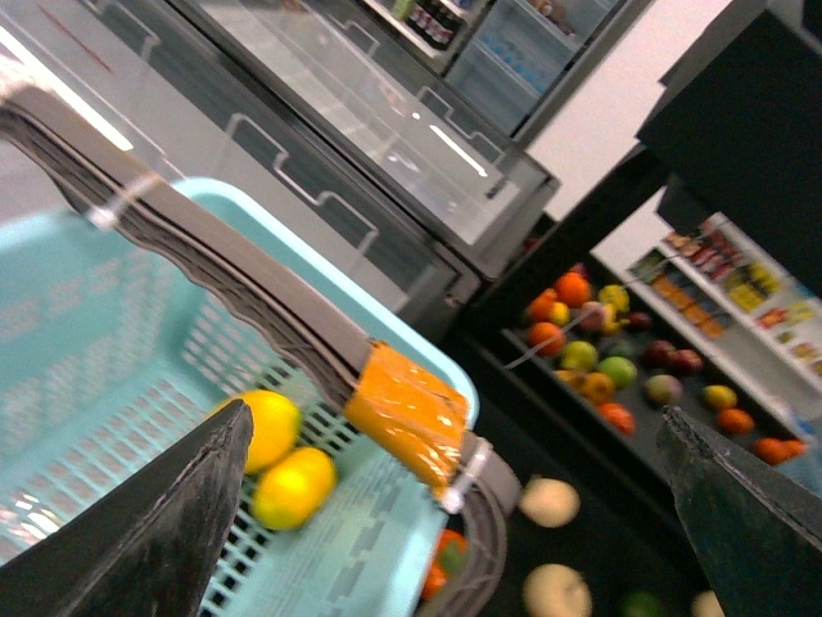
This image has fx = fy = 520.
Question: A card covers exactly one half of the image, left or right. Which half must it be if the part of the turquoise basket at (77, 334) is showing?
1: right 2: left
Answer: 1

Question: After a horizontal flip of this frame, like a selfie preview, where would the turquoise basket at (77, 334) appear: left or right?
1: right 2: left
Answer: 1

